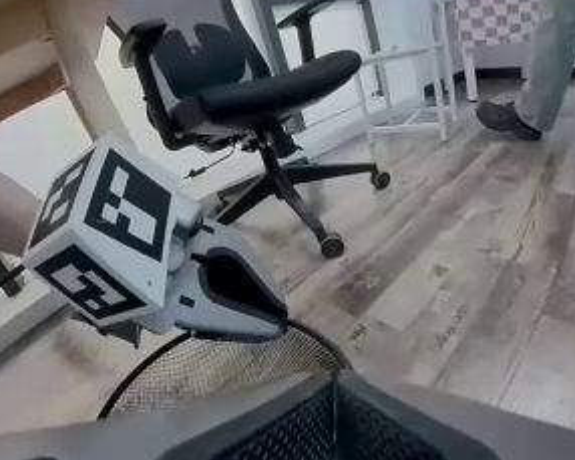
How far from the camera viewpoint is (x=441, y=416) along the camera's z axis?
0.07 meters

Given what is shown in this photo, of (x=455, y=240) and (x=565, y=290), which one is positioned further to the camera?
(x=455, y=240)

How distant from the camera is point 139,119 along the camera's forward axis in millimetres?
1342

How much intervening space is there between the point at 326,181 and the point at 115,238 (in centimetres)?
112.6

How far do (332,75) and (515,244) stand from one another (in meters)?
0.60

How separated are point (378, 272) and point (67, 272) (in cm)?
61.8

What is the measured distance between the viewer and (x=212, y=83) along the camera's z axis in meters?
1.02

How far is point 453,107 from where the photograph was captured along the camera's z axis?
140.4 centimetres

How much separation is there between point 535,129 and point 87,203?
4.647ft

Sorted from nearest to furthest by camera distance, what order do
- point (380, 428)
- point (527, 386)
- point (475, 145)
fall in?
point (380, 428) < point (527, 386) < point (475, 145)

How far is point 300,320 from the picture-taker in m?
0.63

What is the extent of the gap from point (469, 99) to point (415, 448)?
225.0cm

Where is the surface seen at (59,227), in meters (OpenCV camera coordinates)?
(-0.112, -0.001, 0.136)

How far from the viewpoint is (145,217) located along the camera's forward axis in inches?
6.88

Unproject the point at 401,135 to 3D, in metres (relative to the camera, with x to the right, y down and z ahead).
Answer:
(0.582, -0.499, 1.468)

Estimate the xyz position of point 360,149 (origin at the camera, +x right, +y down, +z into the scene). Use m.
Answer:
(0.358, -0.403, 1.448)

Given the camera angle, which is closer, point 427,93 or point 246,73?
point 246,73

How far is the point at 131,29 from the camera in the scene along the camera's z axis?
524mm

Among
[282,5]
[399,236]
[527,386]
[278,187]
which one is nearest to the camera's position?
[527,386]

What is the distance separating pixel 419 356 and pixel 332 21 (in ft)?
6.83

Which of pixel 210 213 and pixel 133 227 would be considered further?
pixel 210 213

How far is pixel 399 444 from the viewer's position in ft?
0.21

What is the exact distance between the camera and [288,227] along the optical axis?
3.264 ft
